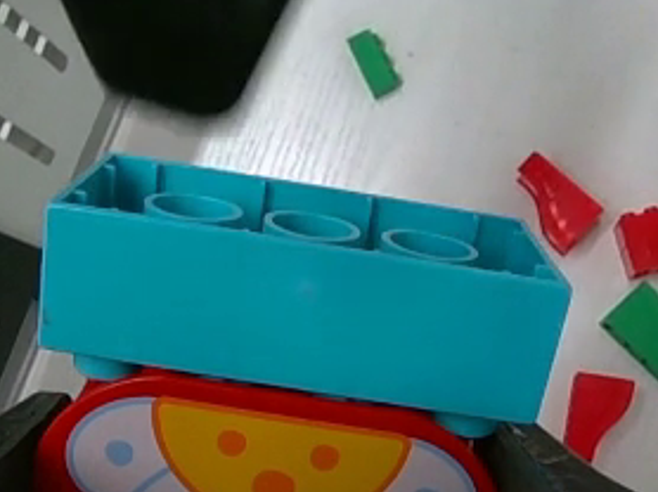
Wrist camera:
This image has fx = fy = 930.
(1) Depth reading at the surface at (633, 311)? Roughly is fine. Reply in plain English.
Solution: Its depth is about 316 mm.
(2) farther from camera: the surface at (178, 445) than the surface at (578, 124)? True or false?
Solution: false
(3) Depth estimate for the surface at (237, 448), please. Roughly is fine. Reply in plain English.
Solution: Looks like 116 mm.
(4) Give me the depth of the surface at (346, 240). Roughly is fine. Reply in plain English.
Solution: Somewhere near 121 mm.
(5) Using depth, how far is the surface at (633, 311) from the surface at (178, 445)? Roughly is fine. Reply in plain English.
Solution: Somewhere around 234 mm.
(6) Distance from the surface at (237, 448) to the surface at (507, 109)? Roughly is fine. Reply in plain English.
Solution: Looks like 259 mm.
